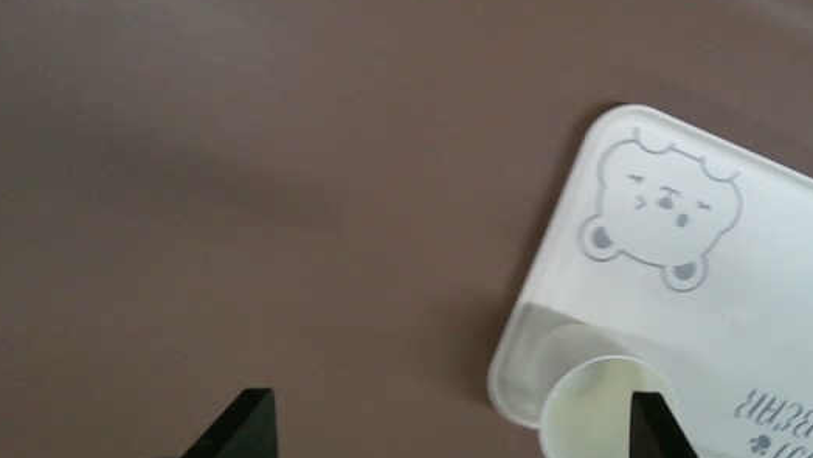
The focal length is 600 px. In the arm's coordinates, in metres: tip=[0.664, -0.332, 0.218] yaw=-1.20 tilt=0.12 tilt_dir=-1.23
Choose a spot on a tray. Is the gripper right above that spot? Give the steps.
Tray: pixel (798, 298)
Going straight down, the gripper lands at: (431, 263)
Offset right in the image ≈ 0.251 m
Offset up in the image ≈ -0.035 m
Image right, in the arm's axes = (cos(yaw), sin(yaw)) = (cos(-1.20), sin(-1.20)) = (0.362, -0.932)
Image up, in the arm's axes = (-sin(yaw), cos(yaw)) = (0.932, 0.362)
Move = offset right × image right + offset up × image up = 0.251 × (0.362, -0.932) + (-0.035) × (0.932, 0.362) = (0.058, -0.247) m
New position = tip + move = (0.664, -0.332) + (0.058, -0.247) = (0.722, -0.579) m
Distance to move = √(0.058² + (-0.247)²) = 0.254 m
Lined up (within 0.02 m)? 0.254 ≥ 0.02, so no
